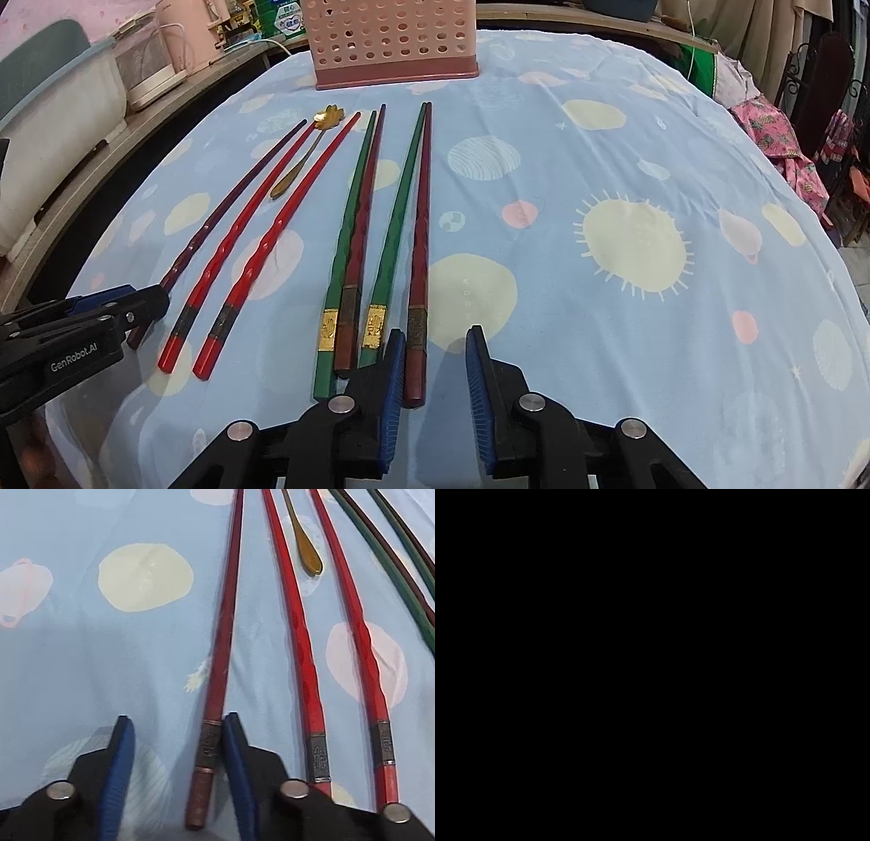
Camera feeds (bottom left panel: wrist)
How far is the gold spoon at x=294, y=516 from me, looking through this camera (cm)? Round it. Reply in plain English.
Estimated at 21 cm.
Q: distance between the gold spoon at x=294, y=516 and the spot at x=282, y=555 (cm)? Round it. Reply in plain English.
Best guess: 5 cm.
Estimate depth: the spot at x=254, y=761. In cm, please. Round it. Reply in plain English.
Approximately 10 cm.
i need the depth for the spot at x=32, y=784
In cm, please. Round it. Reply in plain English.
11 cm from the camera.
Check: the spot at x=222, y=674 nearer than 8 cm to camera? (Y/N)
N
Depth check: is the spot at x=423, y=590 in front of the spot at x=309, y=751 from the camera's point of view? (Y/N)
N
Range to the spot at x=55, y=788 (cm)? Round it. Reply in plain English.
I'd estimate 7 cm.
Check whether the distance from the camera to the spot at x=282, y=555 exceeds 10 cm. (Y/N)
Y
